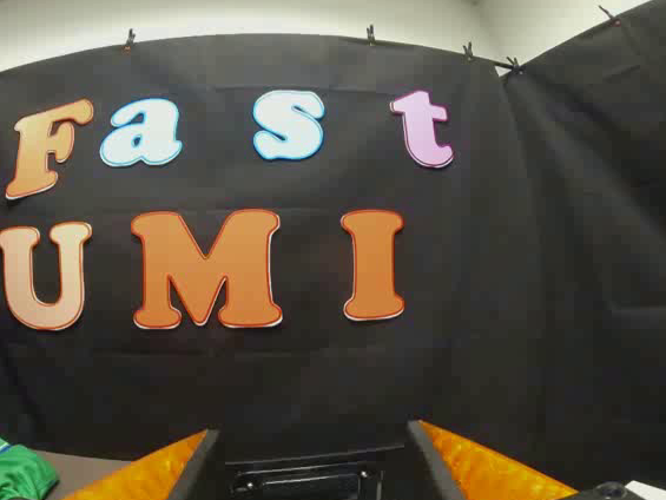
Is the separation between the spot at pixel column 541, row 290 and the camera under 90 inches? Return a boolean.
true
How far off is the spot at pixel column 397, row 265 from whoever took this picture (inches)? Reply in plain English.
The distance between the lens and the spot at pixel column 397, row 265 is 41.2 inches.
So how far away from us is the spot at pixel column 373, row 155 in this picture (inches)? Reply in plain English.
The camera is separated from the spot at pixel column 373, row 155 by 43.3 inches.
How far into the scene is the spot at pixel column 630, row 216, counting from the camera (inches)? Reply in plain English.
The spot at pixel column 630, row 216 sits 34.7 inches from the camera.
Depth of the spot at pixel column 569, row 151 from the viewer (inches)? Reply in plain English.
From the look of it, the spot at pixel column 569, row 151 is 42.7 inches from the camera.
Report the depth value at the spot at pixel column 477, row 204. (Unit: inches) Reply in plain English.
The spot at pixel column 477, row 204 appears at a camera distance of 45.2 inches.
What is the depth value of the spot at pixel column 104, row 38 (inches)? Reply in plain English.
In this image, the depth of the spot at pixel column 104, row 38 is roughly 40.8 inches.
